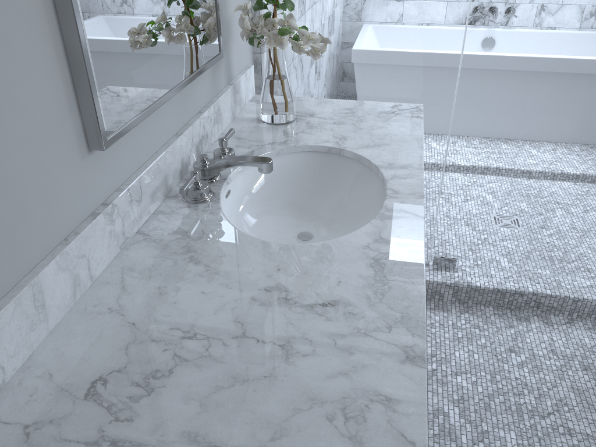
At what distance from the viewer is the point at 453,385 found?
6.12ft

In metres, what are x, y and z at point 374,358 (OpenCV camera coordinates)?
(0.12, 0.21, 0.81)

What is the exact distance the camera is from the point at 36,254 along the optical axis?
84cm

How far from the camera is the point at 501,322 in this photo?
7.03 ft

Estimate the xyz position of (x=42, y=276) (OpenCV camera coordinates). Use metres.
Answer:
(-0.41, 0.08, 0.83)

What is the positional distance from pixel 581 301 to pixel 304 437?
1831 millimetres

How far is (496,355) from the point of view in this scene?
1.99m

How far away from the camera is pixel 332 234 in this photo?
4.53 ft

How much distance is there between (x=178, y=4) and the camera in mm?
1206

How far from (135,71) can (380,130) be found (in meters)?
0.83

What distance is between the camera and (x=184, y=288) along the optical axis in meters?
0.96

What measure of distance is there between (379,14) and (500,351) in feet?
14.9

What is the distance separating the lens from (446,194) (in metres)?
4.23

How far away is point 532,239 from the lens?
3789 millimetres

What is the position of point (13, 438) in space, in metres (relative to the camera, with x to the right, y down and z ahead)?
(-0.38, 0.29, 0.69)

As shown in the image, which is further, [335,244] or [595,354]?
[595,354]

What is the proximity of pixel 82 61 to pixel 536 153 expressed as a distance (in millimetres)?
4300

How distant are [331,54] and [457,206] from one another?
2.30 m

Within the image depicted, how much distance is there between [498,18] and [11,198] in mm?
5404

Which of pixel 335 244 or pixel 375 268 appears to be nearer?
pixel 375 268

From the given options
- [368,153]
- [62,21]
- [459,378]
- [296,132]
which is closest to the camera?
[62,21]

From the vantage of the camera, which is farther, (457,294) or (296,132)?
(457,294)

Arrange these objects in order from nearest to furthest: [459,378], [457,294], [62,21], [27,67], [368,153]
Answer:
[27,67], [62,21], [368,153], [459,378], [457,294]
